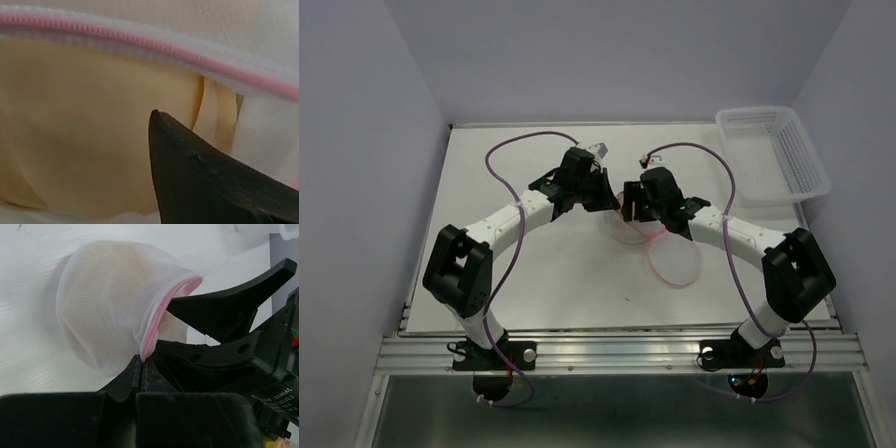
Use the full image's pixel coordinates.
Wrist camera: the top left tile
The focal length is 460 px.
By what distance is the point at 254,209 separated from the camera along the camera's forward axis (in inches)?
3.09

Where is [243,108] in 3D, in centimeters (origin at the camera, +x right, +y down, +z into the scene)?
(4.6, -0.2, 23.8)

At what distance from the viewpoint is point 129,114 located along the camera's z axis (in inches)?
9.17

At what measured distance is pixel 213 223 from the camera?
9.1 centimetres

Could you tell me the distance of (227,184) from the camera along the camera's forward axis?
0.306 ft

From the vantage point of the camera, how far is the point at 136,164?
236 mm

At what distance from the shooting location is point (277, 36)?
0.759 feet

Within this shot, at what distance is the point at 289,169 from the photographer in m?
0.241

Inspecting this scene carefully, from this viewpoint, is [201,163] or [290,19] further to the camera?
[290,19]

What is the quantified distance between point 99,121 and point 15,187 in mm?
55

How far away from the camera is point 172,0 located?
0.740 ft

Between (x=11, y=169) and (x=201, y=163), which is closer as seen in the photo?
(x=201, y=163)

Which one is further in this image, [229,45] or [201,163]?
[229,45]

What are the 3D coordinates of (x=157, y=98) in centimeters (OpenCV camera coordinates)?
(0.4, -0.7, 23.3)

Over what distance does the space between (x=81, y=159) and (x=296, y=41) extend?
0.395 ft

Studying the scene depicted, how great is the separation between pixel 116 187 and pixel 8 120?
2.57 inches

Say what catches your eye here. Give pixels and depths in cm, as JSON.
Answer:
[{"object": "beige bra", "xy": [70, 120], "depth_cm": 23.1}]

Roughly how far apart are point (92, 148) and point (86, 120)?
15 millimetres
